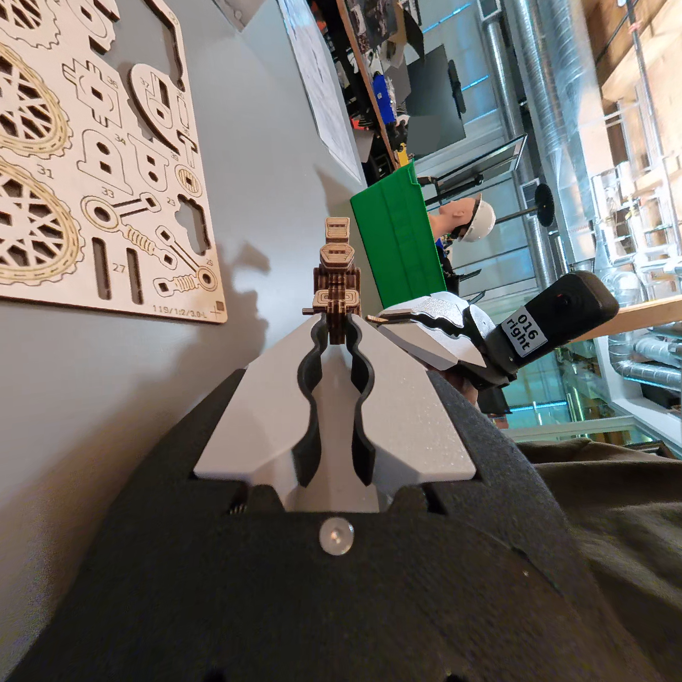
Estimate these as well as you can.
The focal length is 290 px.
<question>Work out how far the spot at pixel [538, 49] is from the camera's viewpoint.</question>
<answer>Approx. 400.7 cm.</answer>
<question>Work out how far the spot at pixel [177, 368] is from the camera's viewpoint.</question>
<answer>Approx. 10.6 cm.</answer>
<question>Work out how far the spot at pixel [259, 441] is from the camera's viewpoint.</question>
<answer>Approx. 7.1 cm.</answer>
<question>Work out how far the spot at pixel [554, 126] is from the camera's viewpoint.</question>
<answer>Approx. 409.6 cm.</answer>
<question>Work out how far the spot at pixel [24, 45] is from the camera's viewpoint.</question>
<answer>Approx. 8.3 cm.</answer>
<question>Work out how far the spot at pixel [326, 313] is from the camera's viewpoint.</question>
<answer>Approx. 14.8 cm.</answer>
